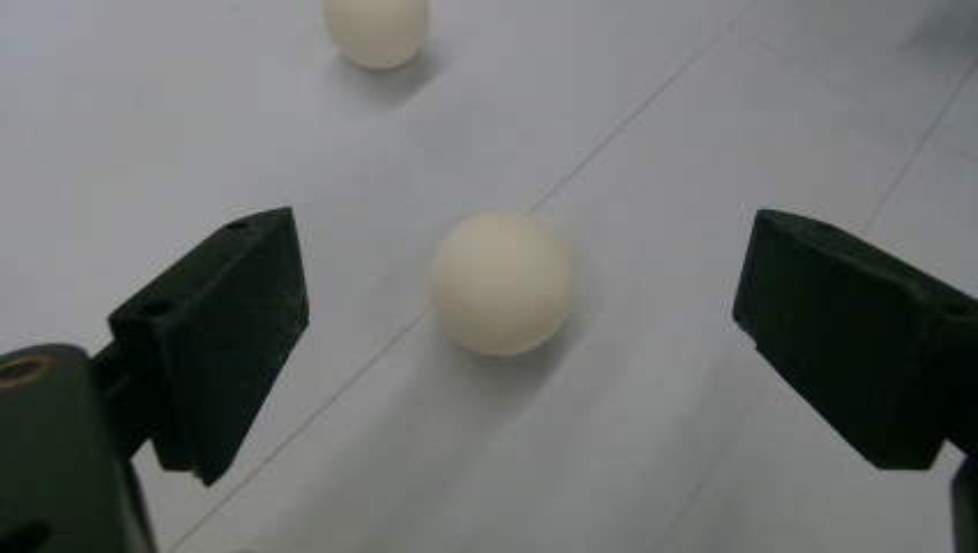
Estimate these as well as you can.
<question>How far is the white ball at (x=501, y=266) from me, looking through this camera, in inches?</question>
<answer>4.9 inches.</answer>
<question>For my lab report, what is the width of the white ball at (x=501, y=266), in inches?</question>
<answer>1.4 inches.</answer>
